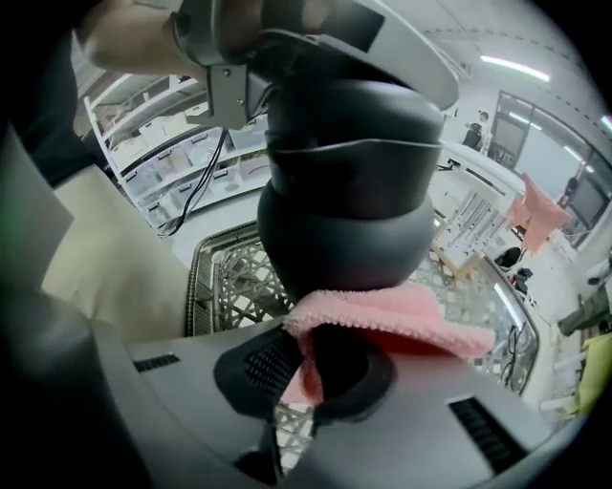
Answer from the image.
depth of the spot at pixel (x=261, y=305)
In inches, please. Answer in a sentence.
Along the camera's viewing axis, the spot at pixel (x=261, y=305) is 8.9 inches out.
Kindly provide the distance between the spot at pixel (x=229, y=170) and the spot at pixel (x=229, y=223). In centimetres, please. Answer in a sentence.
Measured in 3D, the distance from the spot at pixel (x=229, y=170) to the spot at pixel (x=229, y=223) is 56.9 centimetres.
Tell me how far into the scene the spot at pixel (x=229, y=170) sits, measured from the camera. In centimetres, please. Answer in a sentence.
Seen from the camera, the spot at pixel (x=229, y=170) lies at a depth of 130.8 centimetres.
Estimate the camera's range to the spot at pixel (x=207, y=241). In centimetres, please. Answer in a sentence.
The z-distance from the camera to the spot at pixel (x=207, y=241) is 30.4 centimetres.
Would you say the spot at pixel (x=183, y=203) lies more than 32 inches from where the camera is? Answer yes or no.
Yes
